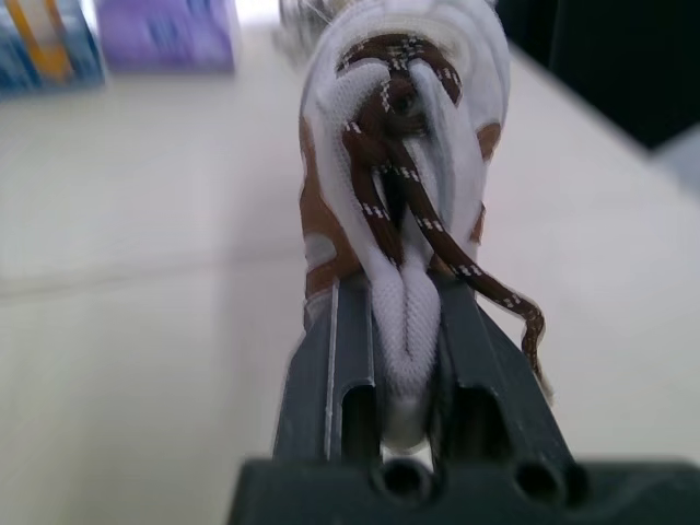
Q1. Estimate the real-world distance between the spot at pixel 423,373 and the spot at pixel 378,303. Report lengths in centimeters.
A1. Estimated: 1.3 centimeters.

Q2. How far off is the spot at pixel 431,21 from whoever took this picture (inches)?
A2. 4.0 inches, roughly.

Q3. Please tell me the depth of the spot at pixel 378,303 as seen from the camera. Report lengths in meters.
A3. That's 0.069 meters.

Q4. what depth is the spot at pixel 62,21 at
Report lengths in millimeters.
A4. It's 330 millimeters away.

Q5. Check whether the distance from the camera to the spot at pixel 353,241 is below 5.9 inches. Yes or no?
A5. Yes.

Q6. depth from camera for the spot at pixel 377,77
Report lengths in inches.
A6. That's 3.1 inches.

